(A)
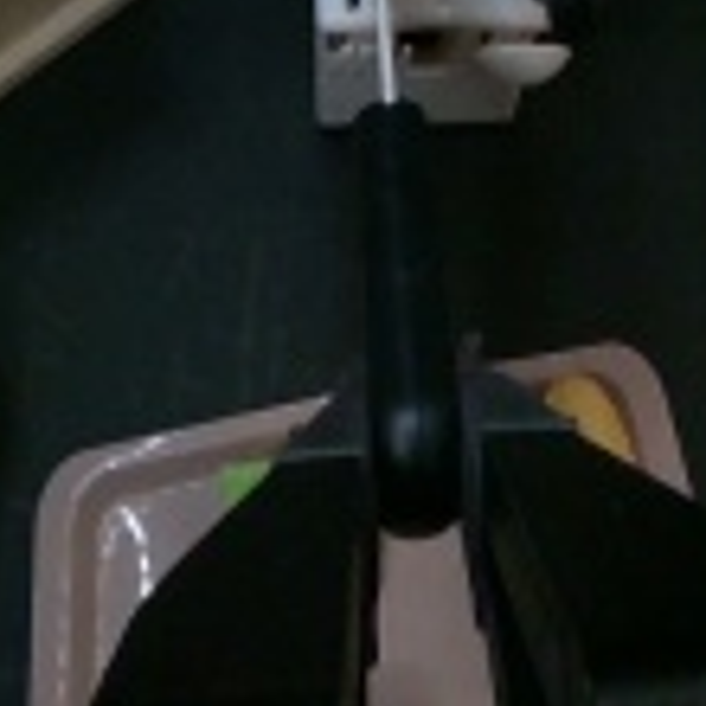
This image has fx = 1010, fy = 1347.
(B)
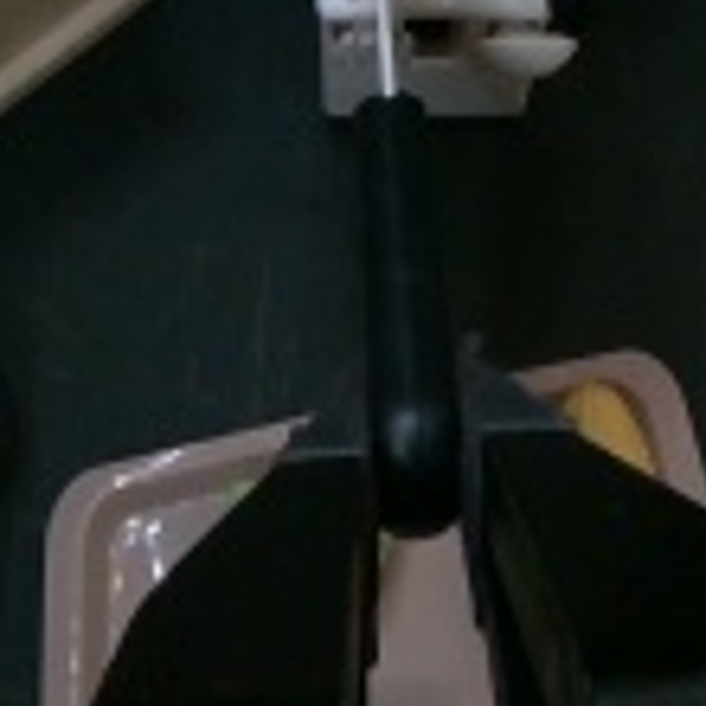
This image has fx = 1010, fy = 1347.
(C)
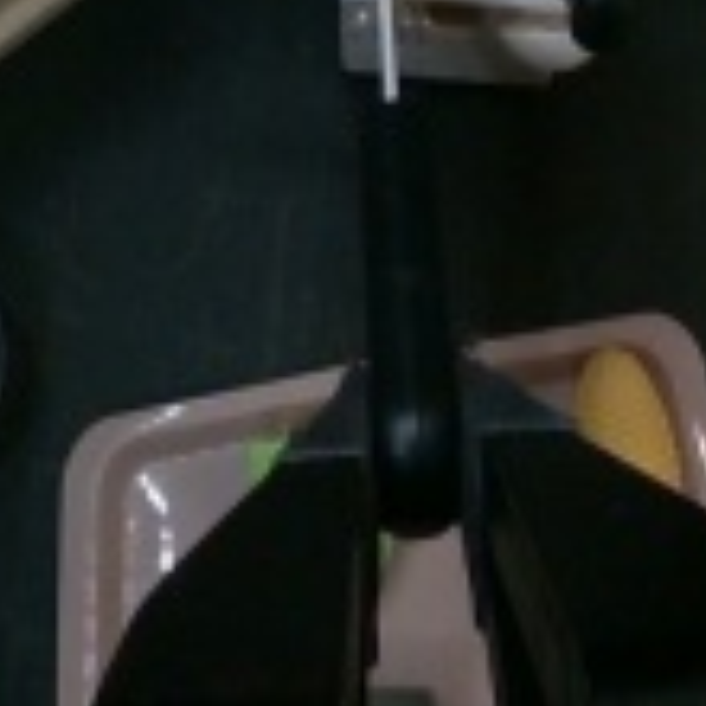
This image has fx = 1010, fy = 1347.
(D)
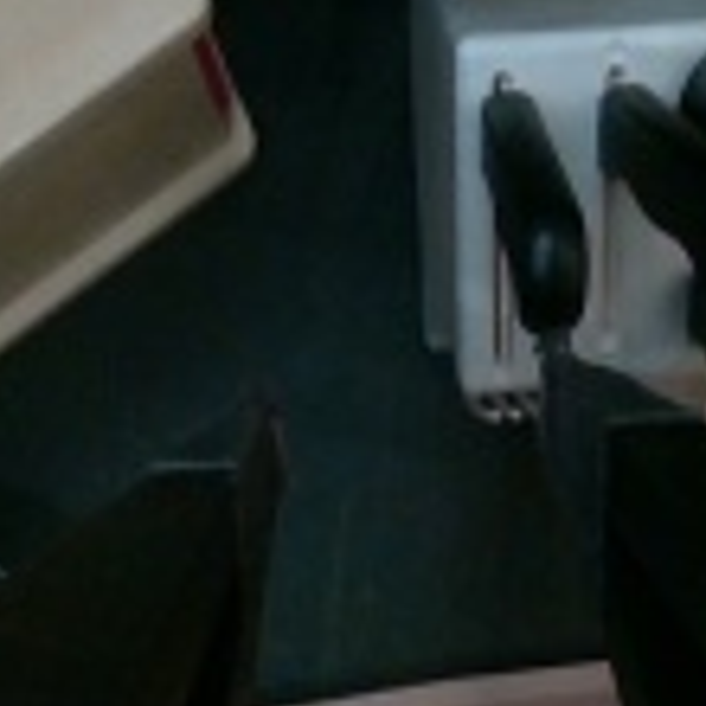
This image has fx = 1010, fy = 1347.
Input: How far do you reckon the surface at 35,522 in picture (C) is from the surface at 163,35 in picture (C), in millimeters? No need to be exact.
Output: Approximately 132 mm.
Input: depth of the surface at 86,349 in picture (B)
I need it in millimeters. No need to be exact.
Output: I'd say 348 mm.
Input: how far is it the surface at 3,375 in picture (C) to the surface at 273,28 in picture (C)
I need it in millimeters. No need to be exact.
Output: About 126 mm apart.
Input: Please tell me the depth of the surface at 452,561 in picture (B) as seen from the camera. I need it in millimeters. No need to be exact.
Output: Approximately 332 mm.
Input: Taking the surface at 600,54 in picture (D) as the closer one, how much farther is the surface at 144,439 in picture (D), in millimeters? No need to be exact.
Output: The gap is 122 mm.
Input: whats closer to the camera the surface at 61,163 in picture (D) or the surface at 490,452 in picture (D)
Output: The nearer one is the surface at 61,163 in picture (D).
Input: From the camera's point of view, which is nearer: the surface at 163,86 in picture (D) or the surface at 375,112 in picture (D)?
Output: The surface at 163,86 in picture (D) is in front.
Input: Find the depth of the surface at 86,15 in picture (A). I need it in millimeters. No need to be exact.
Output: Approximately 363 mm.
